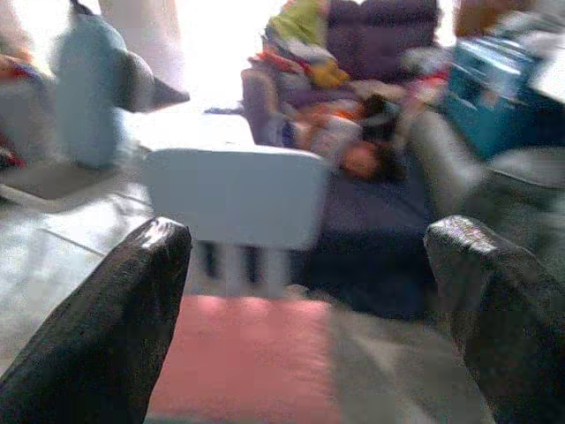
(1) For this image, is the teal hard case at (485, 89) less than 40 cm away from the camera? Yes or no?
Solution: no
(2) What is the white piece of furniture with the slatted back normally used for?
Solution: It is a chair, normally used for sitting on.
(3) Determine the distance from the surface at (98, 151) to the flat pink pillow at (243, 357). Measure in cm. A rough figure will do. Digits only.
Solution: 78
(4) depth from camera for the flat pink pillow at (243, 357)
Measure in cm. A rough figure will do. Digits only.
Solution: 56
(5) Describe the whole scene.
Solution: The blurry view shows a cluttered room with a white chair in front, which has a pink cushion on its seat. Behind it is dark seating piled with colourful items, with a teal box to the right and a light blue object with a dark cone-shaped end to the left. Two black gripper fingers reach in from the sides.
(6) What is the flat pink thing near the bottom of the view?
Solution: A seat cushion
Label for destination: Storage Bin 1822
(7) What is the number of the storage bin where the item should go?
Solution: The item should go in storage bin 1822.
